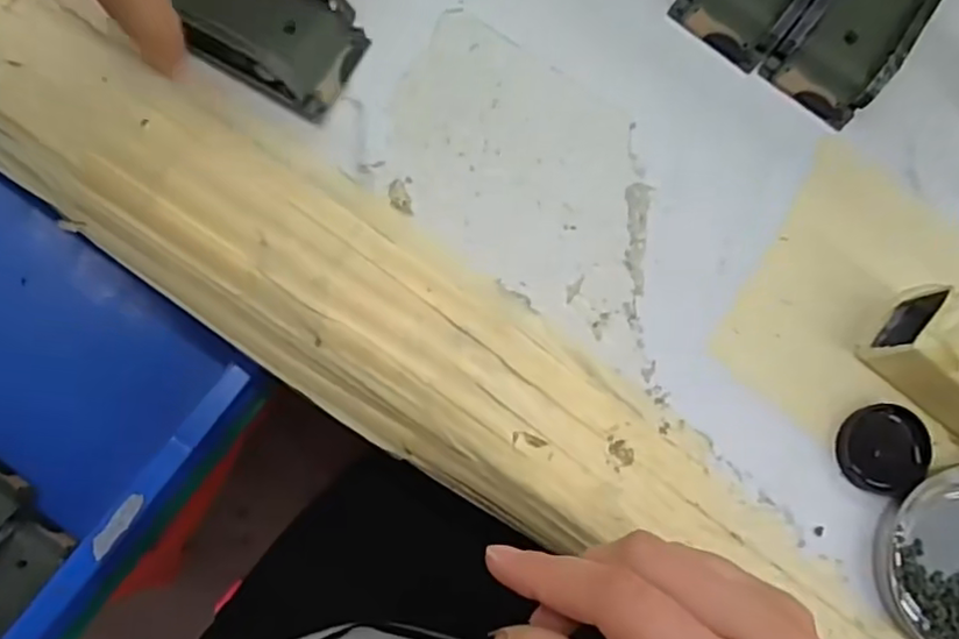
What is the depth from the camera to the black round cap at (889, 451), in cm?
28.8
